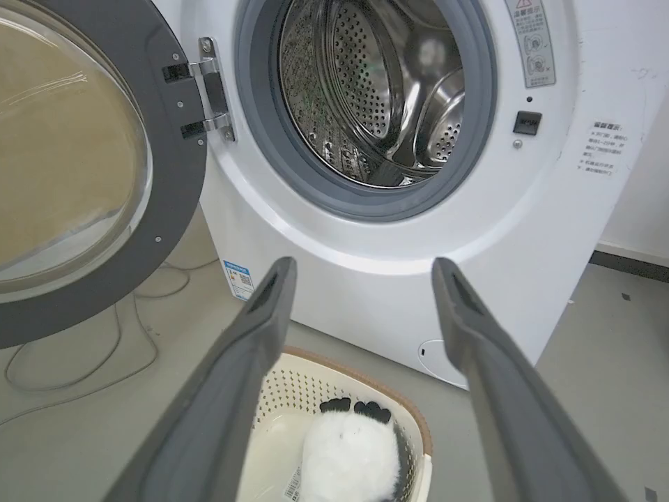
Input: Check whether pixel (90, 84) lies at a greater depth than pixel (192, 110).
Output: no
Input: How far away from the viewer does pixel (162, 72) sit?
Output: approx. 43.4cm
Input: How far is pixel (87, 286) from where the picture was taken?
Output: approx. 45.3cm
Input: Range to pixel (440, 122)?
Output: approx. 70.0cm
